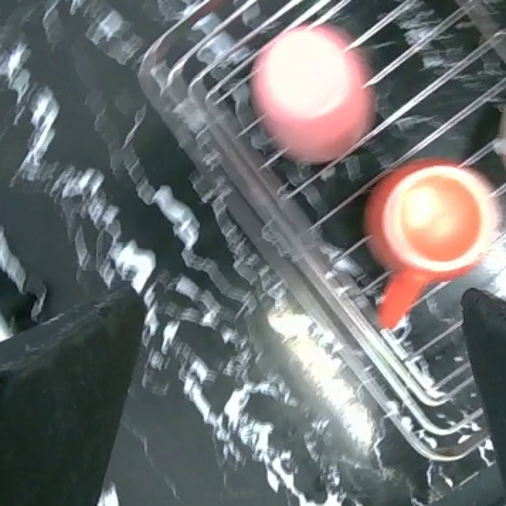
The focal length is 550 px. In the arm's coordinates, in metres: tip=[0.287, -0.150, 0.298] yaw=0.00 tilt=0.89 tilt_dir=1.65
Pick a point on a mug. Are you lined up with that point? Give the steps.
Mug: at (433, 218)
Spot straight below the gripper: (343, 255)
Error right in the image: about 0.053 m
Error up in the image: about 0.026 m
Image right, in the arm's axes = (cos(yaw), sin(yaw)) = (cos(0.00), sin(0.00)) = (1.000, 0.000)
Image up, in the arm's axes = (-sin(yaw), cos(yaw)) = (0.000, 1.000)
Move = error right * image right + error up * image up = 0.053 * (1.000, 0.000) + 0.026 * (0.000, 1.000) = (0.053, 0.026) m
New position = tip + move = (0.287, -0.150) + (0.053, 0.026) = (0.340, -0.124) m
Distance to move = sqrt(0.053^2 + 0.026^2) = 0.059 m
Lined up (within 0.02 m)? 0.059 >= 0.02, so no
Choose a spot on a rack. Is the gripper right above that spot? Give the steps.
Rack: at (448, 24)
Spot straight below the gripper: (343, 255)
Error right in the image: about 0.080 m
Error up in the image: about 0.181 m
Image right, in the arm's axes = (cos(yaw), sin(yaw)) = (cos(0.00), sin(0.00)) = (1.000, 0.000)
Image up, in the arm's axes = (-sin(yaw), cos(yaw)) = (0.000, 1.000)
Move = error right * image right + error up * image up = 0.080 * (1.000, 0.000) + 0.181 * (0.000, 1.000) = (0.080, 0.181) m
New position = tip + move = (0.287, -0.150) + (0.080, 0.181) = (0.367, 0.031) m
Distance to move = sqrt(0.080^2 + 0.181^2) = 0.198 m
Lined up (within 0.02 m)? 0.198 >= 0.02, so no
